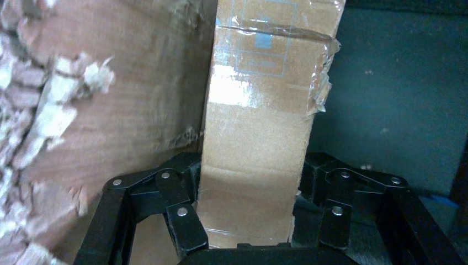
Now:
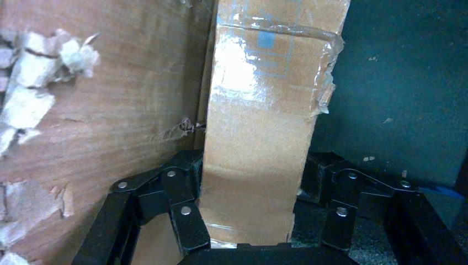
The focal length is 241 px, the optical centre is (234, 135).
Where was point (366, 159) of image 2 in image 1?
[363, 167]
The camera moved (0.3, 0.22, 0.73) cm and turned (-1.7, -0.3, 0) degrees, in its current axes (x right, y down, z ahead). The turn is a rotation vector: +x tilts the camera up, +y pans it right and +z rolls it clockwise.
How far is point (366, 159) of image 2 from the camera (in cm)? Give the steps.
In image 1: (363, 167)
Lens distortion: small
With the camera's turn undone = (363, 167) rotated by (1.7, 0.3, 0) degrees = (364, 160)
Shift in x = 364 - 366 = -2 px, too small to triangulate
Estimated depth ≈ 21.3 cm
